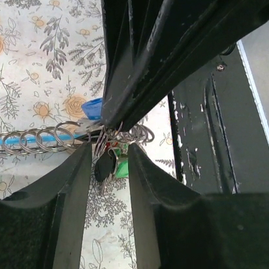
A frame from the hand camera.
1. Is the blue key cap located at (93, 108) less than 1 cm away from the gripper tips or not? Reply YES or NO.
NO
